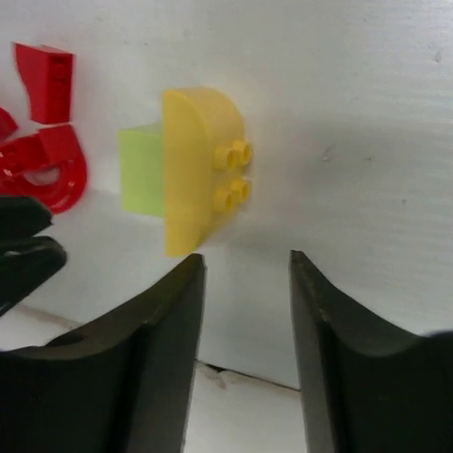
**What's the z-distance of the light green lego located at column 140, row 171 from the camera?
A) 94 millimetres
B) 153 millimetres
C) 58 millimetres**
B

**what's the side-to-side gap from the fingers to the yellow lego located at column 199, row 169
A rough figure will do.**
16 millimetres left

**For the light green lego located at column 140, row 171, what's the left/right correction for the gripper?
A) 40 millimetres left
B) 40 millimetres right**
A

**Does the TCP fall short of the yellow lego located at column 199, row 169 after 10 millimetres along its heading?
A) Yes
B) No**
A

